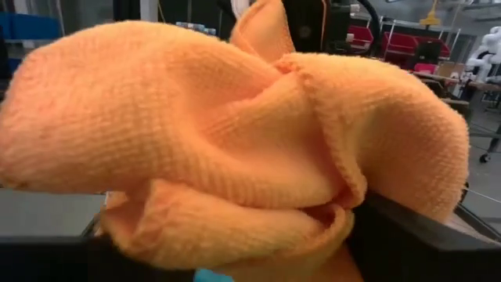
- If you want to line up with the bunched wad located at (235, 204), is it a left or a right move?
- left
